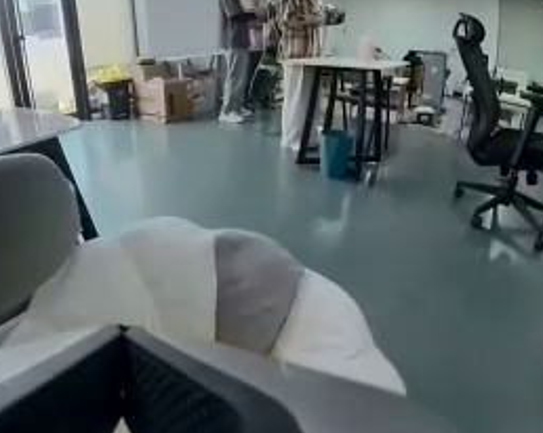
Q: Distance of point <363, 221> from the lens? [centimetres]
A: 176.4
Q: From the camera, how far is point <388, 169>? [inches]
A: 96.6
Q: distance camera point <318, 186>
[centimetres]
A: 211.7
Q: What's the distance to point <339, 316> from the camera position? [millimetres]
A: 816
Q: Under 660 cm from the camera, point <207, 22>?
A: yes
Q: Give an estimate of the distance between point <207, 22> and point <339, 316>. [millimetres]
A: 4598
